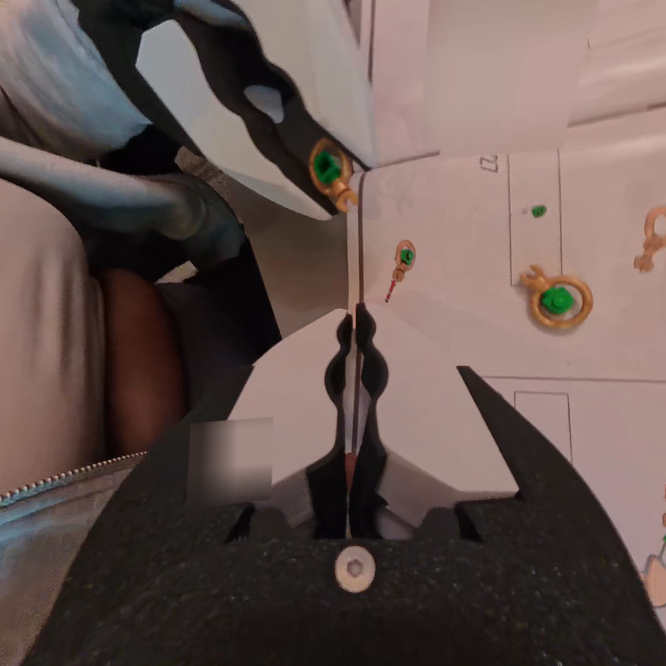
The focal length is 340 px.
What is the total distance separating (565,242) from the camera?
12.1cm

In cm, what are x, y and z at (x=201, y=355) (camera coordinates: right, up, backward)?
(-9.8, -1.7, -26.4)

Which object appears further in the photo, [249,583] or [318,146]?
[318,146]

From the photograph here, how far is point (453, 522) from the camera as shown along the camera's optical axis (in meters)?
0.056

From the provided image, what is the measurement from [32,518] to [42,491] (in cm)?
1.0

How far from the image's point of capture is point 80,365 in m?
0.195

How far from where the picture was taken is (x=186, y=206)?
1.013 feet

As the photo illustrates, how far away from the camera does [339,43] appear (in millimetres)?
100

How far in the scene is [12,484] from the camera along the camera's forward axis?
15.5 centimetres

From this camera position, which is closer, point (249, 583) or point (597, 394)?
point (249, 583)

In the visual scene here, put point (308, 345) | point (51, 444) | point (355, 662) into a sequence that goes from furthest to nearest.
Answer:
point (51, 444) > point (308, 345) > point (355, 662)

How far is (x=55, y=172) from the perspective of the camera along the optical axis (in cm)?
23.8

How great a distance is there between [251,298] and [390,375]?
0.263m

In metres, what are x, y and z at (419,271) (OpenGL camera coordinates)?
(0.039, 0.027, -0.145)

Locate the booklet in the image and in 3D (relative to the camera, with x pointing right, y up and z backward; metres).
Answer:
(455, 206), at (0.054, 0.055, -0.143)

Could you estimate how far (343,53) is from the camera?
0.101 m

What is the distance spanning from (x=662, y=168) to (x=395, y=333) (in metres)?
0.113

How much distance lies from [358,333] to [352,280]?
4.6cm
